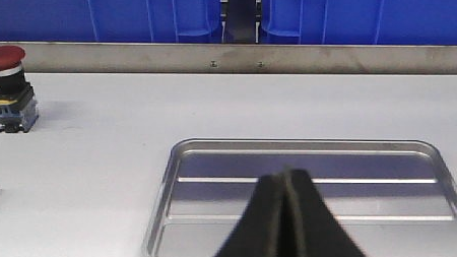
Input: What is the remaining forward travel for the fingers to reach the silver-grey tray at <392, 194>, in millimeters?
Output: 247 millimeters.
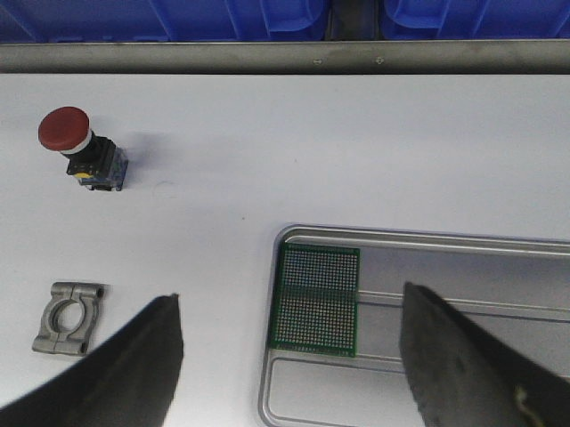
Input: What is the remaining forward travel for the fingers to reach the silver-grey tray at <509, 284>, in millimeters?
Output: 176 millimeters.
